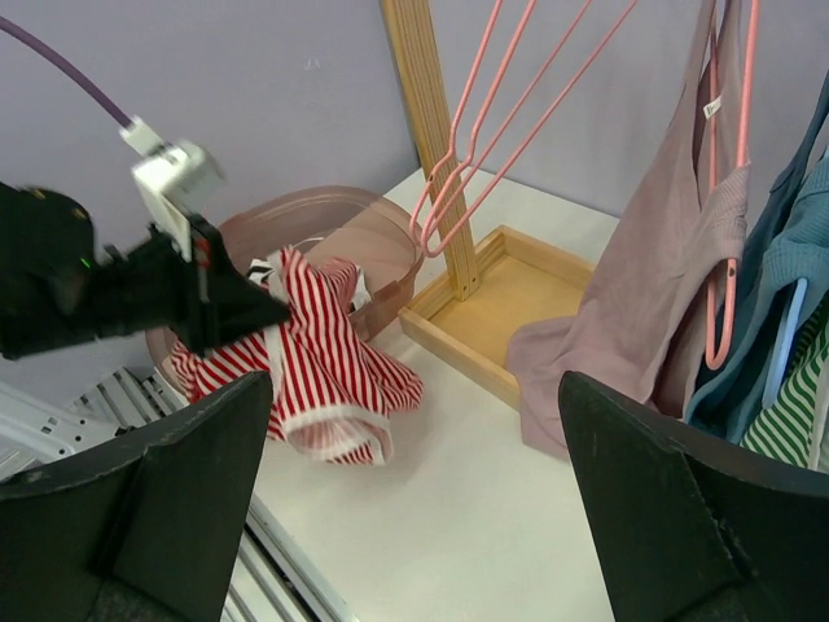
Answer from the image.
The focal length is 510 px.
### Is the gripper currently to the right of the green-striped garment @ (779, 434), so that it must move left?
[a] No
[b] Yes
[a]

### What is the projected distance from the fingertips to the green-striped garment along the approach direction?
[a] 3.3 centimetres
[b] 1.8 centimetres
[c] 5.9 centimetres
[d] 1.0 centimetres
[c]

